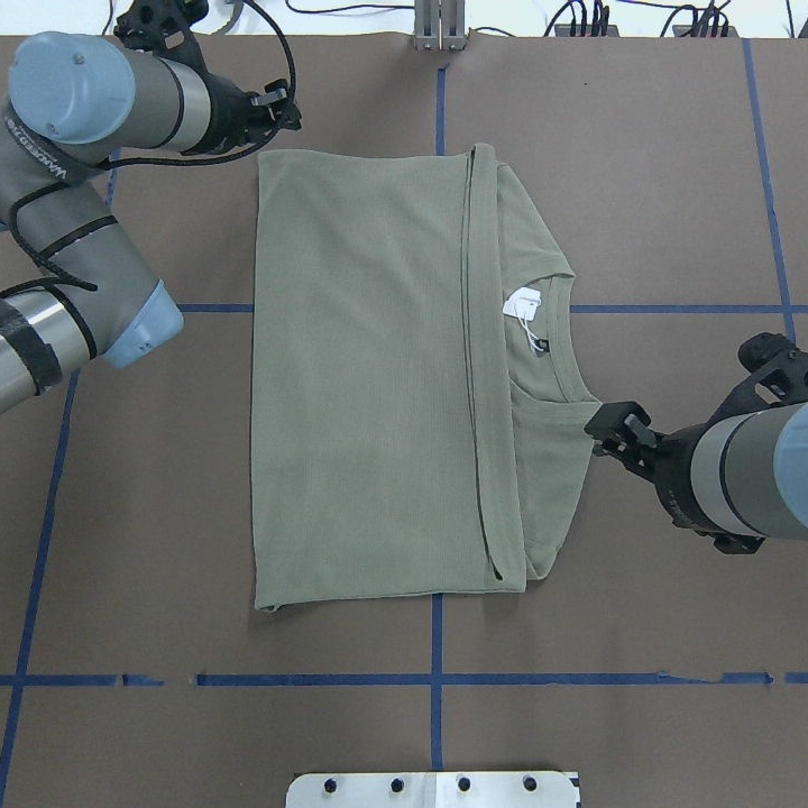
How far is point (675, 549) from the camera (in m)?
0.802
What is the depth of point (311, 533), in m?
0.793
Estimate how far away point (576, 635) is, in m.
0.771
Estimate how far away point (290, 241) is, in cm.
91.0
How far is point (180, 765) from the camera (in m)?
0.729
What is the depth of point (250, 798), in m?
0.718
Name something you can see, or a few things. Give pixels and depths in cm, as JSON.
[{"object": "white paper price tag", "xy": [523, 304], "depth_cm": 89.7}, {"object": "aluminium frame post", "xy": [439, 25], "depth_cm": 99.1}]
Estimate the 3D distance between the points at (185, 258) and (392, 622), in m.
0.485
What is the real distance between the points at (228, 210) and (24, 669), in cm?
54.1
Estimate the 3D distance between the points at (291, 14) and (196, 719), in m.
1.002
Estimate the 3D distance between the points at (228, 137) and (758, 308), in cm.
59.9
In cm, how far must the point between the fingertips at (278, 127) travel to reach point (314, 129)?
12.7
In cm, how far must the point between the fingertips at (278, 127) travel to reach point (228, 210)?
13.1
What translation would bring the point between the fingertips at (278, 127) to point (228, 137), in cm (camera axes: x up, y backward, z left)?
-5.9, 14.2, 1.4
